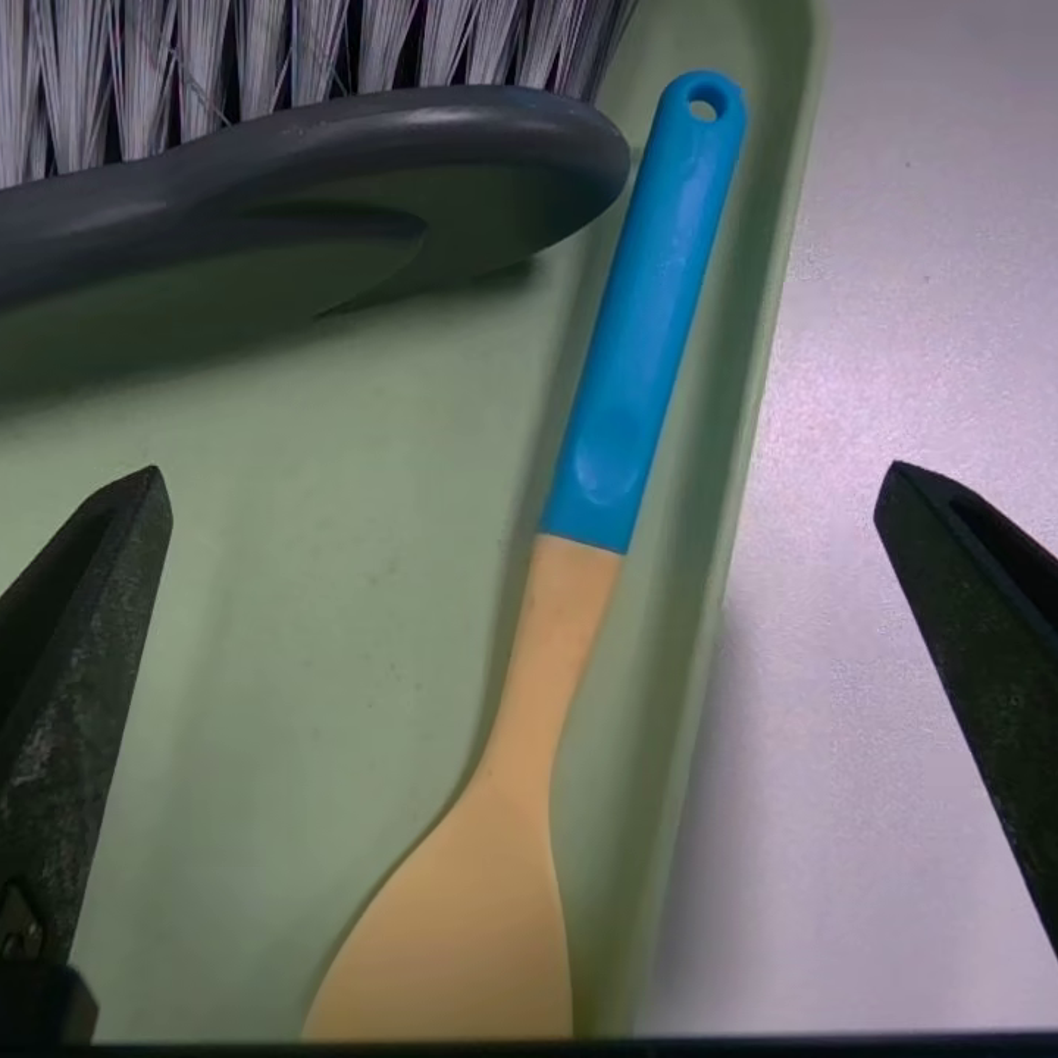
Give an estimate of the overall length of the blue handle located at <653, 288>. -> Probably 8.2 cm.
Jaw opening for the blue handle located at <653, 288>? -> roughly 1.5 cm
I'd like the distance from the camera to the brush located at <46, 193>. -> 12.3 cm or so.
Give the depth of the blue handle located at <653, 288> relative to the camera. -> 15.4 cm, roughly.
